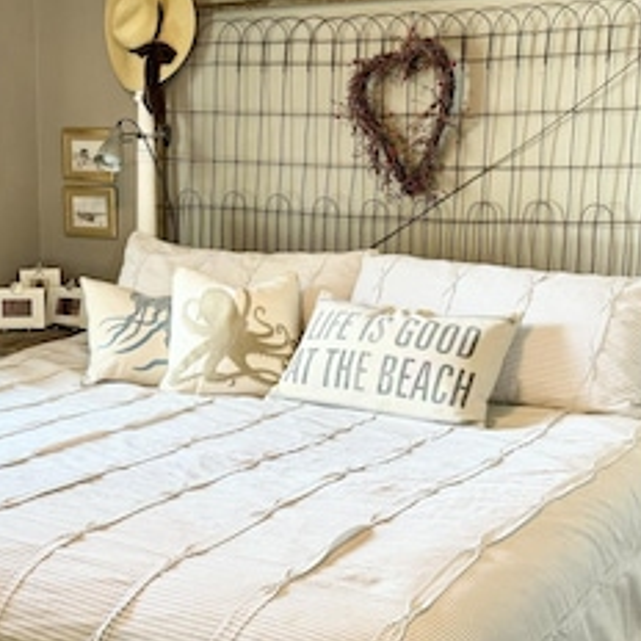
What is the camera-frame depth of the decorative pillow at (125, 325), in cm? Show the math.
Opposite edges: (95, 279), (95, 384)
Real span across the view ≈ 29.1 cm
Span in the image = 384 - 279 = 105 px
Focal length ≈ 1220 px
Distance from the camera = focal length * real span / span in the image = 1220 * 29.1 / 105 = 338.1 cm
